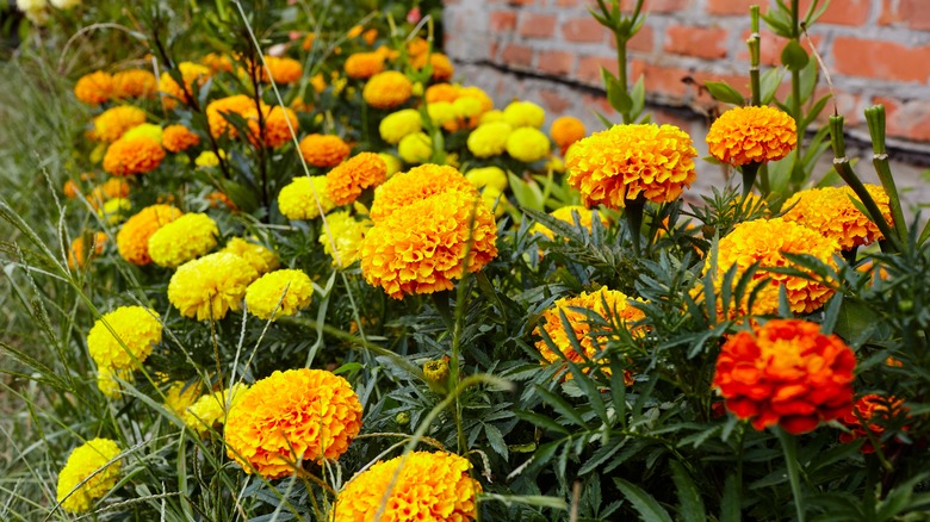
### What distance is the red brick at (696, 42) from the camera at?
Roughly 2.20m.

